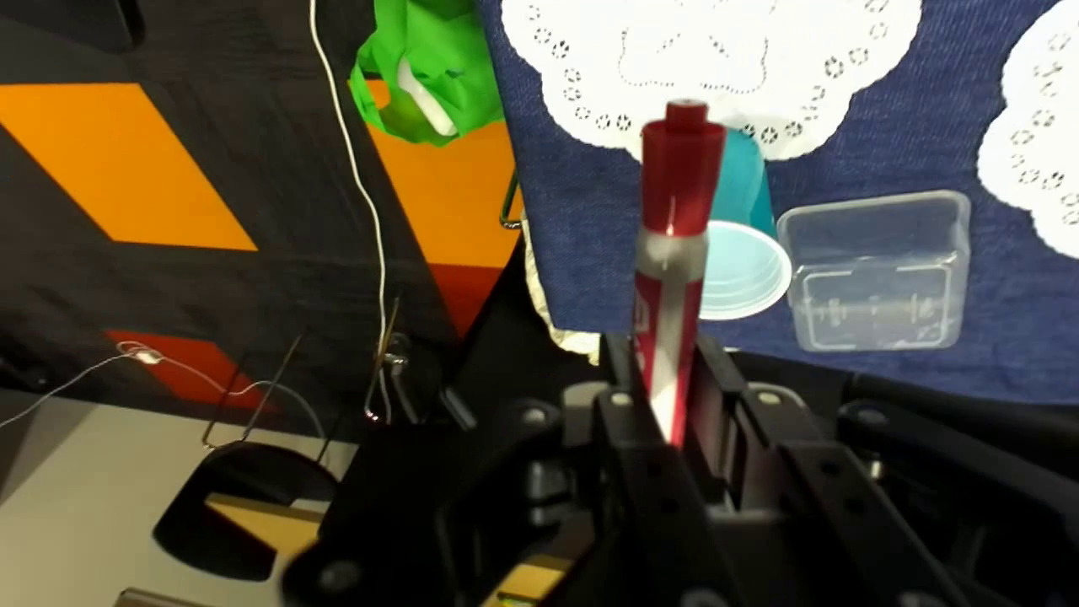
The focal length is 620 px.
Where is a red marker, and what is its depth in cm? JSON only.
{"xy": [684, 137], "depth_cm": 12.2}
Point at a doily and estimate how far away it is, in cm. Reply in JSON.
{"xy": [770, 57], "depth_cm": 39.2}
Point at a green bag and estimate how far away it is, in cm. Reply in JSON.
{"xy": [428, 32], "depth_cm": 97.8}
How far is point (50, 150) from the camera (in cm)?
183.3
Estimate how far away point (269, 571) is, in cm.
238.3
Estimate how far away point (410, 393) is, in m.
2.071
